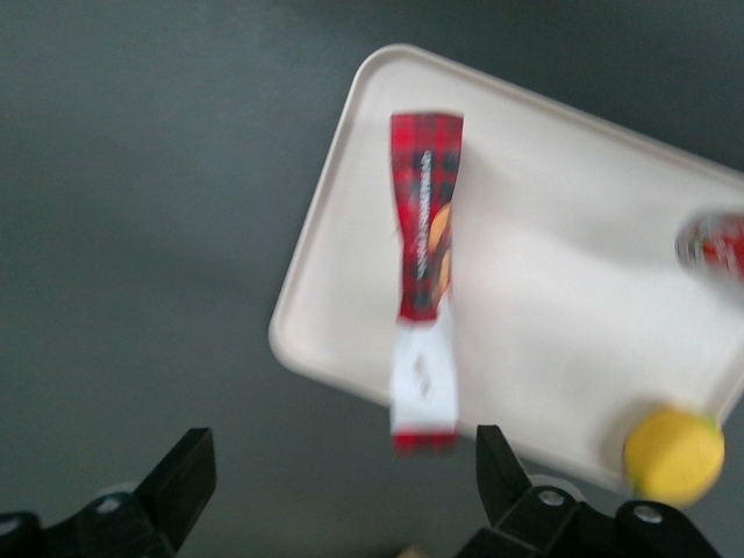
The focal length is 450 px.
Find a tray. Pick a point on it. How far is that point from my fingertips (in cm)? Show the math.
Where the fingertips would meet: at (341, 429), depth ~ 16.3 cm
Tray: at (585, 326), depth ~ 37.7 cm
Forward = object depth - fingertip depth = 37.7 - 16.3 = 21.4 cm
Right of the fingertips ~ 18.8 cm
Down from the fingertips ~ -1.8 cm
Total distance = sqrt(forward**2 + right**2 + down**2) = sqrt(21.4**2 + 18.8**2 + (-1.8)**2) = 28.5 cm
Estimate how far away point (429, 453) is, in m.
0.414
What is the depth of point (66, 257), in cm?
38.9
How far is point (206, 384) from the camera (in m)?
0.409
